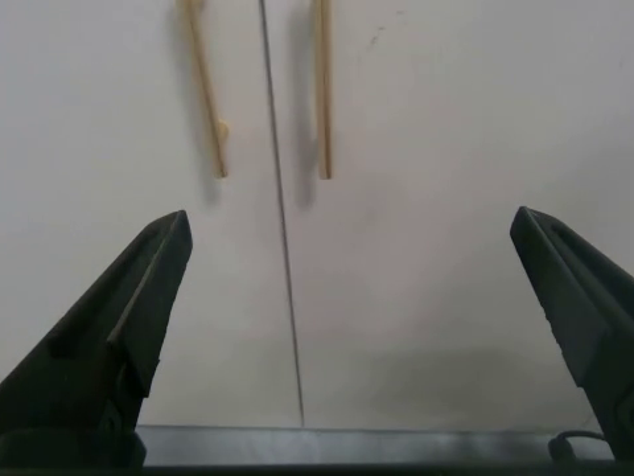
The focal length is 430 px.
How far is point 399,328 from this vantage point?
475 millimetres

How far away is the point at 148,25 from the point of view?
267 mm

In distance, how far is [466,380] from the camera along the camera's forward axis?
0.554 m

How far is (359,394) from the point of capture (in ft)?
1.899

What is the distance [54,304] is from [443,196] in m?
0.405

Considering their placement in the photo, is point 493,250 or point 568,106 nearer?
point 568,106

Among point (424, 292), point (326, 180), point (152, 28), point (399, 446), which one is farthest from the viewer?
point (399, 446)

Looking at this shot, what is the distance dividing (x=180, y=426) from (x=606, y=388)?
67.2 cm

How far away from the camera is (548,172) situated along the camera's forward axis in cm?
33.5

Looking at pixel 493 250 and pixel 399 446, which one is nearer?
pixel 493 250

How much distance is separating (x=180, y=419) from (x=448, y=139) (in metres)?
0.548

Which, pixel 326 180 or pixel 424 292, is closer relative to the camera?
pixel 326 180

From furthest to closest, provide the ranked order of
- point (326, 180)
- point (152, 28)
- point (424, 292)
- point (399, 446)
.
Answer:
point (399, 446)
point (424, 292)
point (326, 180)
point (152, 28)

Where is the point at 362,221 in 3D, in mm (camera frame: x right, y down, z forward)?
(40, -15, 370)

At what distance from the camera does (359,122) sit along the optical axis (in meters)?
0.307

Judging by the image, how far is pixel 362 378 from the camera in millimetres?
549

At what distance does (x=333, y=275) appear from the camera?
0.416m

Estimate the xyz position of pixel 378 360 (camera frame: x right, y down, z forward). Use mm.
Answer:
(76, 149, 520)

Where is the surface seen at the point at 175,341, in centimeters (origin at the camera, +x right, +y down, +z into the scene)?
(-16.4, 12.0, 49.3)

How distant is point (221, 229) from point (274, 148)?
0.313 feet

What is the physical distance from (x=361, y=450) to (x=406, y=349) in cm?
34.3

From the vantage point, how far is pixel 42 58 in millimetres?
280

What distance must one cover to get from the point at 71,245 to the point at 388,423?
0.501 meters
